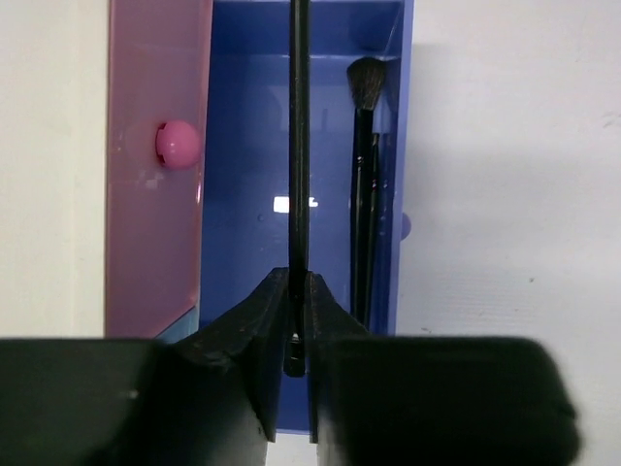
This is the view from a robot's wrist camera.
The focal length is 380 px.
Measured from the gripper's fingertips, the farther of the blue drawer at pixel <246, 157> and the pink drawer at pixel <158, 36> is the blue drawer.
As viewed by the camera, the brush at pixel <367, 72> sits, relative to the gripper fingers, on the right.
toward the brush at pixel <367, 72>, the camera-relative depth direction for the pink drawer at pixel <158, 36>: farther
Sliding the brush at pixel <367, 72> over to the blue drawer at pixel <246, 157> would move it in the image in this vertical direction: down.
